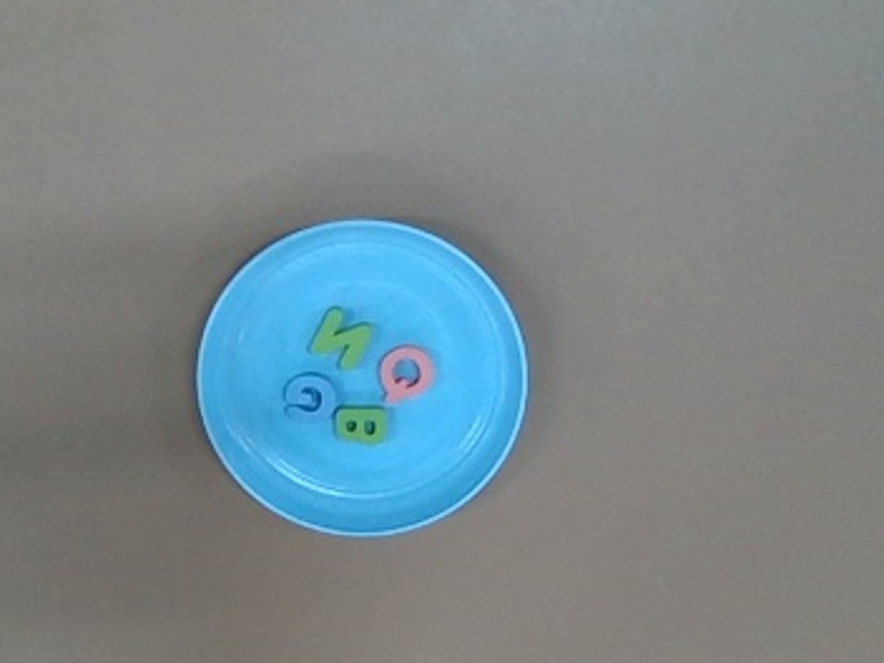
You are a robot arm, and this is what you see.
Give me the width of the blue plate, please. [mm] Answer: Approximately 197 mm
